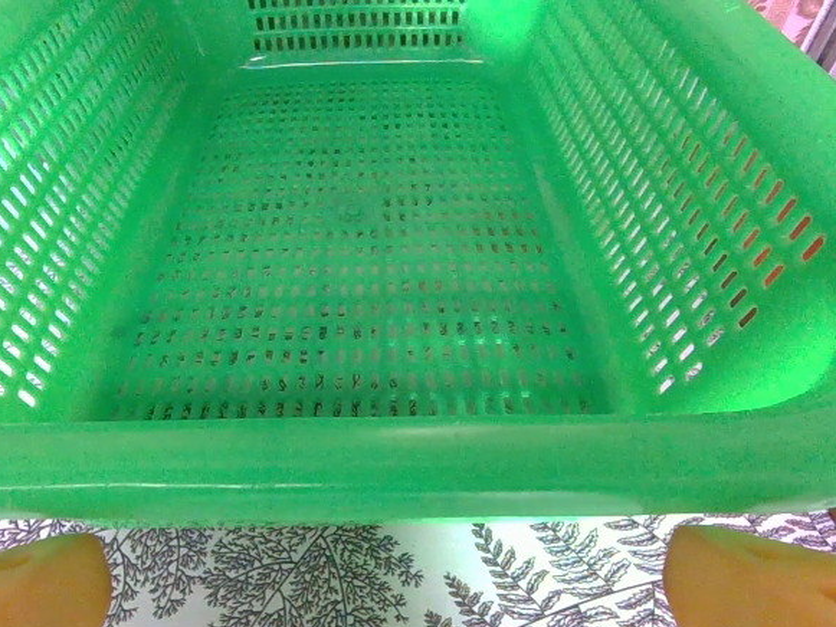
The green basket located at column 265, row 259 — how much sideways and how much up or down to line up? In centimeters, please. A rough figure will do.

left: 5, then up: 0

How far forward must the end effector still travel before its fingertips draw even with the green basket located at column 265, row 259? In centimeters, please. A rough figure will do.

17

